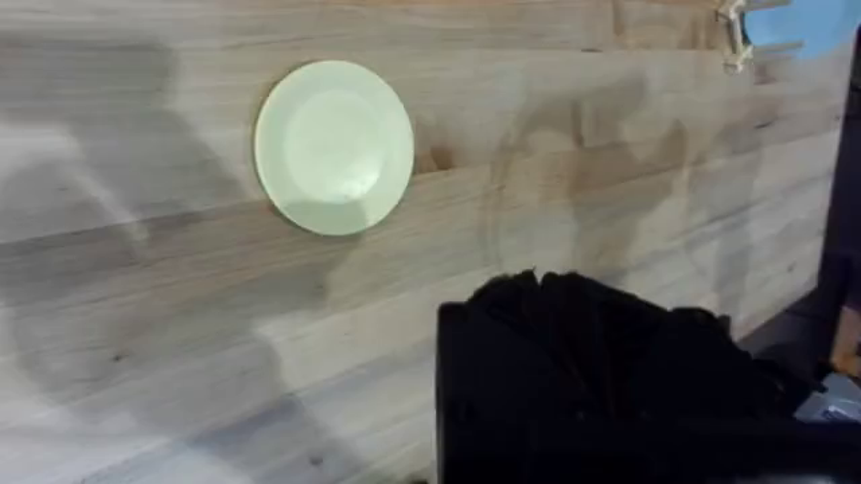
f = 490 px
20 cm wide hole, the yellow-green plate pass or not
Reply YES or NO. Answer: YES
